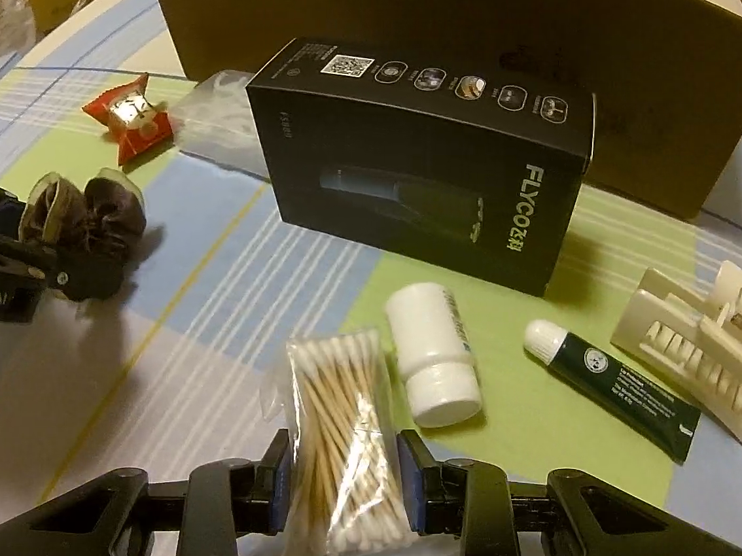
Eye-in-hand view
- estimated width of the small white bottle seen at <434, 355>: 0.025 metres
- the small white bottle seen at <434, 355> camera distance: 0.160 metres
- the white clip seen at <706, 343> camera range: 0.142 metres
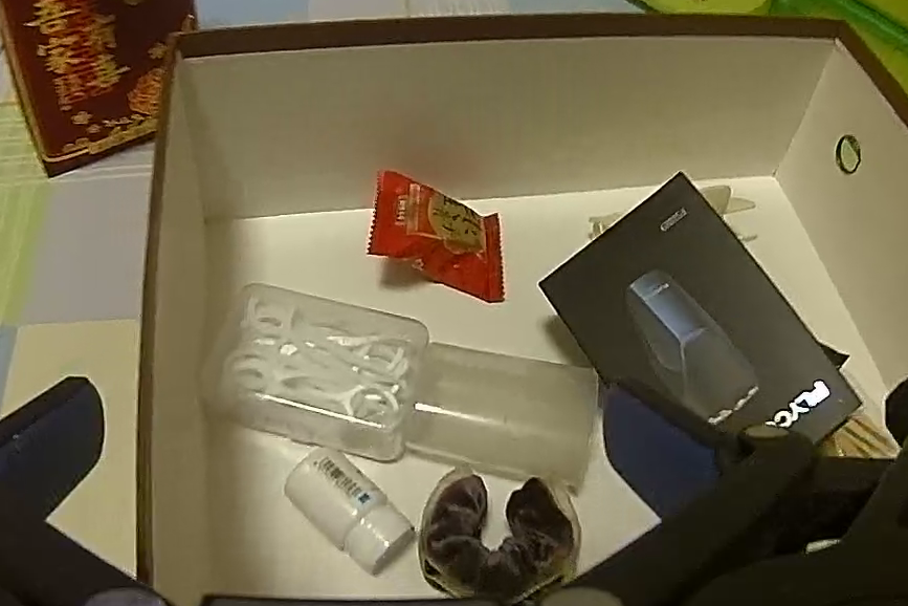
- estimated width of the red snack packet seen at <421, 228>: 0.036 metres
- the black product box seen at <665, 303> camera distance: 0.291 metres
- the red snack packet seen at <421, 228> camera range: 0.354 metres
